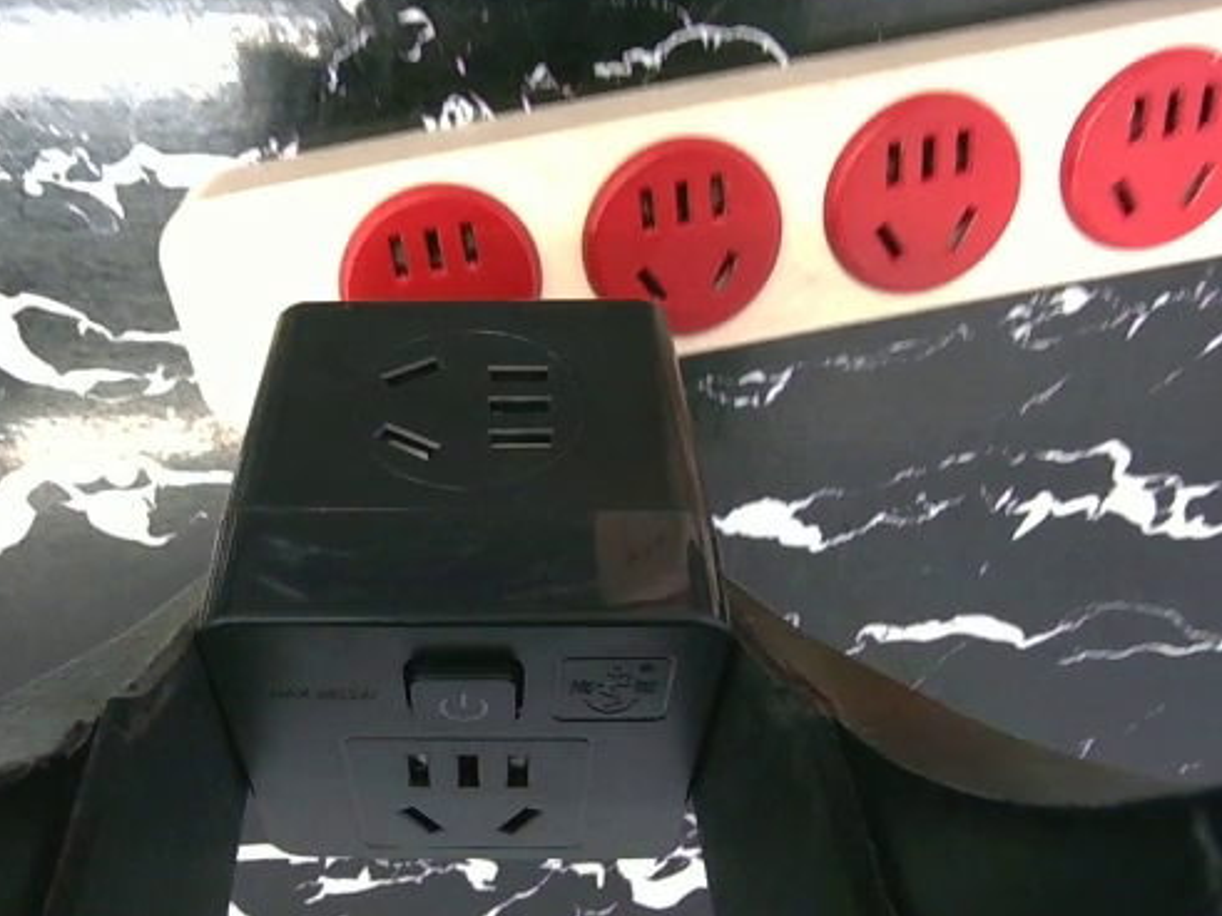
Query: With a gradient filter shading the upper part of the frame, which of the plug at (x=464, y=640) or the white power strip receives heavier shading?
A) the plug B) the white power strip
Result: B
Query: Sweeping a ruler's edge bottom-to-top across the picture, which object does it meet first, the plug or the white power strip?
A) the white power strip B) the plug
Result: B
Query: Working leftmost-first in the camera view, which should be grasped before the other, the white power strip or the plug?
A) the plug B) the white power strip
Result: B
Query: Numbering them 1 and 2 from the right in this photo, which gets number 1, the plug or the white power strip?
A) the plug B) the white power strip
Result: A
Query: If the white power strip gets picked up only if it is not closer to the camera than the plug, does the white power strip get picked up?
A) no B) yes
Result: B
